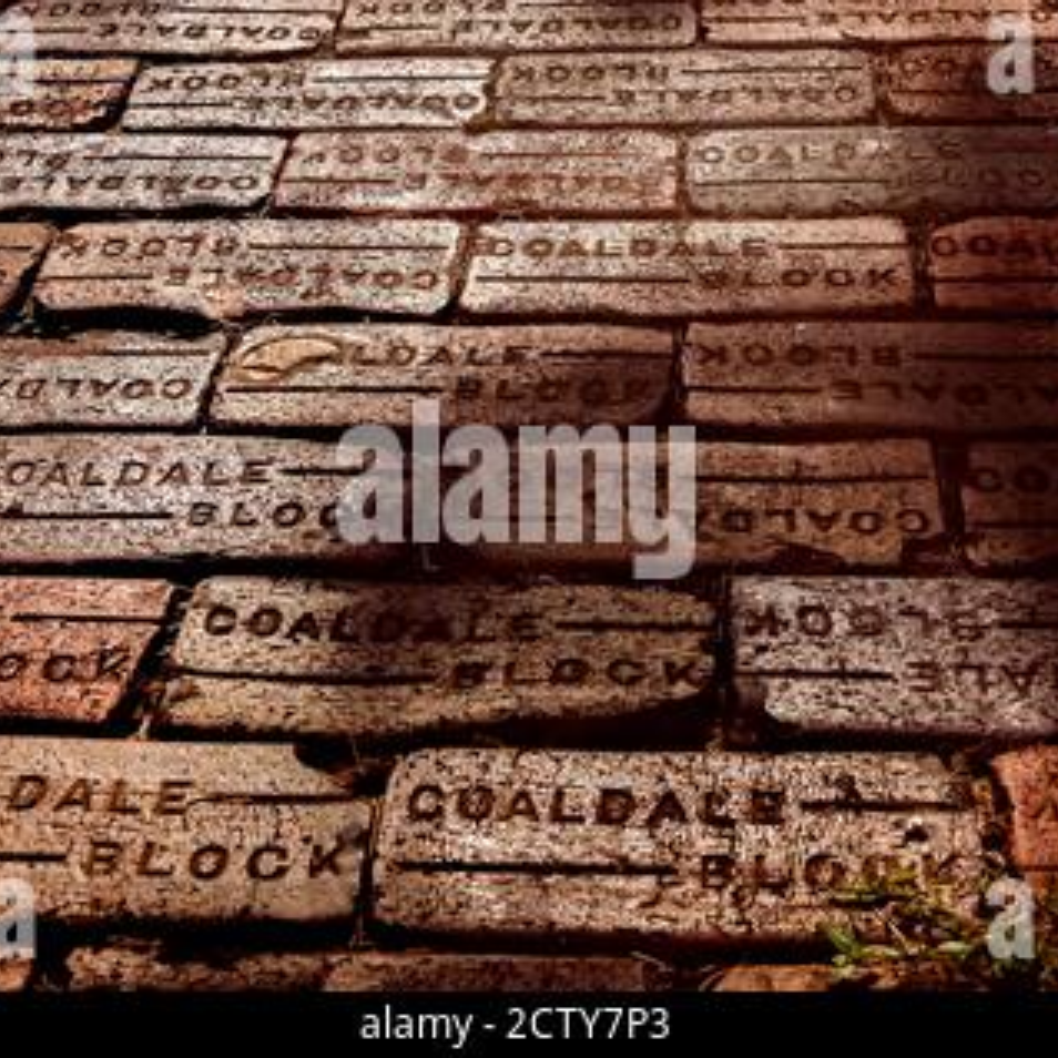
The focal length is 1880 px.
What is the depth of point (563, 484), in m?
0.80
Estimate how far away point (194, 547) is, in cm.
78.3
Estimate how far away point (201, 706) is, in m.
0.73
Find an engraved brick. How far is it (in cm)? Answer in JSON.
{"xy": [660, 843], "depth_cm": 67.6}
